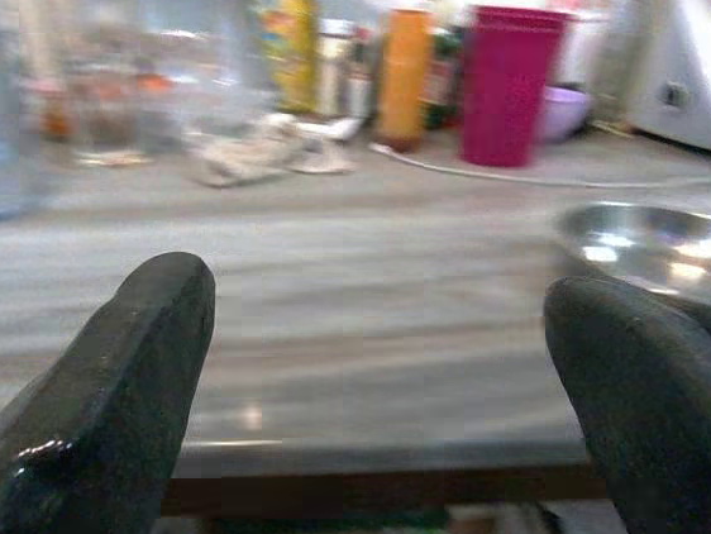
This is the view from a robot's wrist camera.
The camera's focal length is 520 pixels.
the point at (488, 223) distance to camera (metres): 0.397
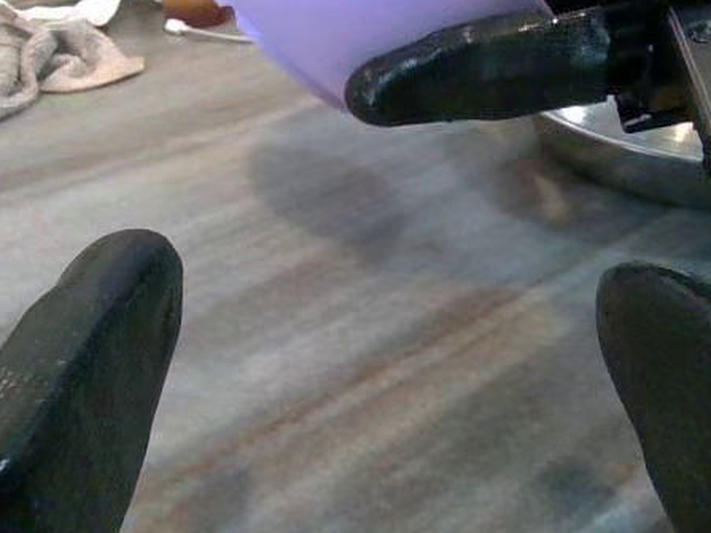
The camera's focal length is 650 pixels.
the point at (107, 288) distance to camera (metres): 0.077
